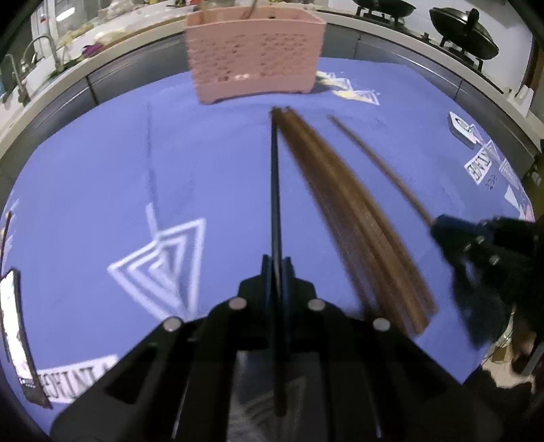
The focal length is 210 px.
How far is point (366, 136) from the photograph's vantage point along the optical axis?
203 mm

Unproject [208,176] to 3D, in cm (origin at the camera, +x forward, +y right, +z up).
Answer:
(16.1, -5.3, 3.1)

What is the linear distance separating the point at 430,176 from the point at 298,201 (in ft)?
0.516

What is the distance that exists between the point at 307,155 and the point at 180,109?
169mm

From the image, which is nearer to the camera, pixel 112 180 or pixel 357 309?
pixel 357 309

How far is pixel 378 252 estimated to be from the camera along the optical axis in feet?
0.435

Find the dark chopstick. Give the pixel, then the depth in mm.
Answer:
(274, 190), 157 mm

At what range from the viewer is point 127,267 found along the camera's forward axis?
119mm

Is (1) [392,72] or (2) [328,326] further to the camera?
(1) [392,72]

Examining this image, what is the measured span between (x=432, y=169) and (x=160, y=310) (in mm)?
288

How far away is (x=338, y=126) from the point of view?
20.7 cm

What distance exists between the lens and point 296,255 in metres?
0.133

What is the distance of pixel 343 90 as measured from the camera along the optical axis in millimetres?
265

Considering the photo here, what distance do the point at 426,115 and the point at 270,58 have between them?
280 millimetres

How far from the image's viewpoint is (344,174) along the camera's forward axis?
0.165 m

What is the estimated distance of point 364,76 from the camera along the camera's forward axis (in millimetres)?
324

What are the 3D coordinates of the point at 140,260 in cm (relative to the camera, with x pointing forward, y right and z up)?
(12.2, -9.3, -3.2)

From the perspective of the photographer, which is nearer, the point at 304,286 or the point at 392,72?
the point at 304,286
